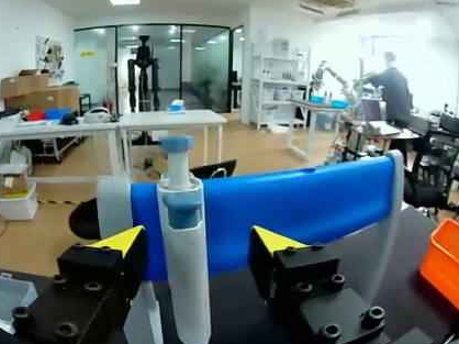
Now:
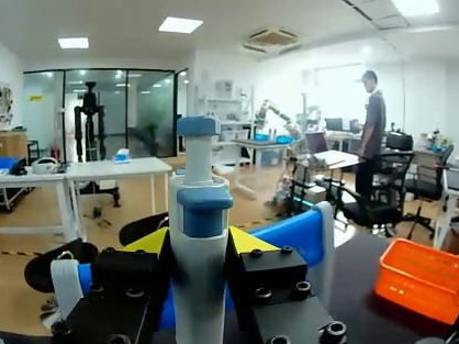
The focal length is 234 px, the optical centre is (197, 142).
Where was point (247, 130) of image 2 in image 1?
[302, 91]
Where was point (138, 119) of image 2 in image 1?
[193, 73]
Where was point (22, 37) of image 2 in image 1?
out of view
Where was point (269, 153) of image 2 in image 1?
[323, 116]
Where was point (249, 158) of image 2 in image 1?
[303, 120]
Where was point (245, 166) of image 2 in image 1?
[298, 127]
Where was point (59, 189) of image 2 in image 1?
[111, 139]
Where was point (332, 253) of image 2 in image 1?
[397, 208]
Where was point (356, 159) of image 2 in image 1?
[409, 134]
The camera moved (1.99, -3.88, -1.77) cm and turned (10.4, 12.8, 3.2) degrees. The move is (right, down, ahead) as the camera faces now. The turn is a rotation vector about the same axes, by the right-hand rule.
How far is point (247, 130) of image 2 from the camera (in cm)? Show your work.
Same point in image 1: (302, 91)
Lens distortion: too large to triangulate
Depth ≈ 501.9 cm
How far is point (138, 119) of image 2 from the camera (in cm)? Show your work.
Same point in image 1: (193, 73)
Lens distortion: small
Without the rotation = (193, 73) rotated by (-10.4, -12.8, -3.2) degrees = (138, 118)
Disparity in y = 118 − 119 = -1 px, too small to triangulate
Depth ≈ 564.8 cm
